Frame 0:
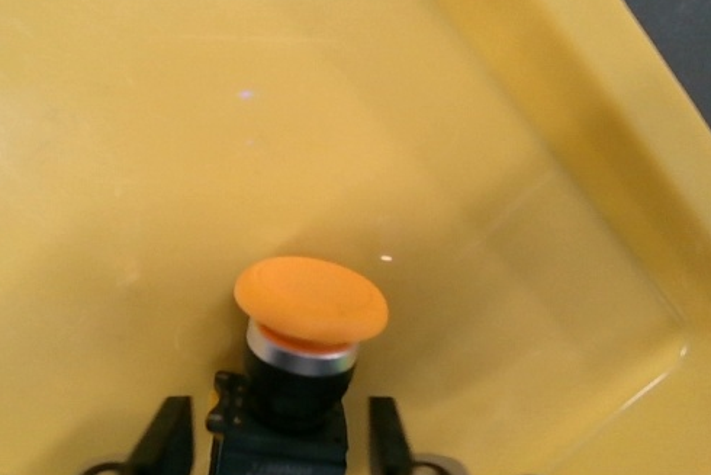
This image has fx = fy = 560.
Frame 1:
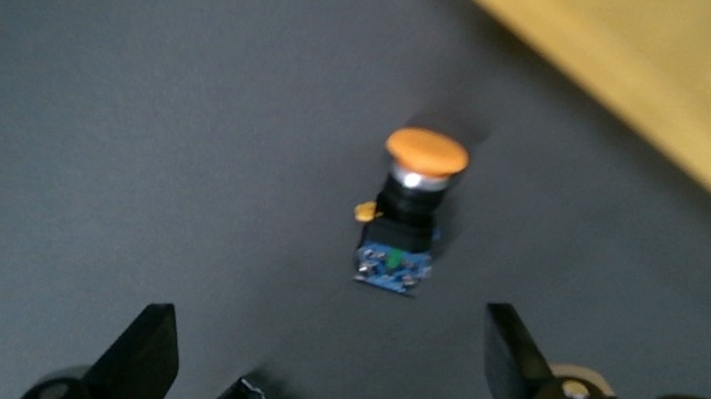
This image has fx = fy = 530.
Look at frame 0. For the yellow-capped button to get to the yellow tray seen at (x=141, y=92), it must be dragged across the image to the left.
